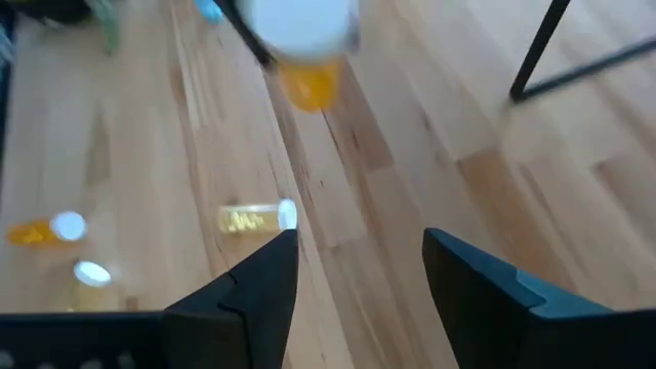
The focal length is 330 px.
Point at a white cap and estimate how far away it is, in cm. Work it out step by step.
Position in the image: (67, 223)
Opposite edges: (57, 214), (81, 238)
Span in the image = sqrt((81 - 57)^2 + (238 - 214)^2) = 34 px
Real span: about 3.0 cm
Depth = focal length * real span / span in the image = 330 * 3.0 / 34 = 29.1 cm
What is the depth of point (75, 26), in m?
0.44
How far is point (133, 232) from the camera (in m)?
0.31
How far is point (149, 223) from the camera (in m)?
0.31
